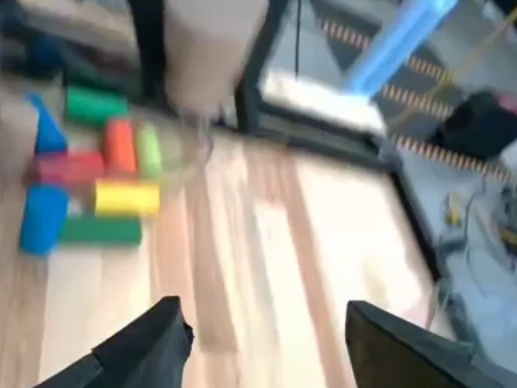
Question: Which direction in the picture, right or left, would the green cylinder at pixel (93,106) travel if it were pushed directly toward the gripper?
Answer: right

Question: Should a hand pushing the green cylinder at pixel (93,106) toward the gripper rest on its right side, camera's view?
Answer: no

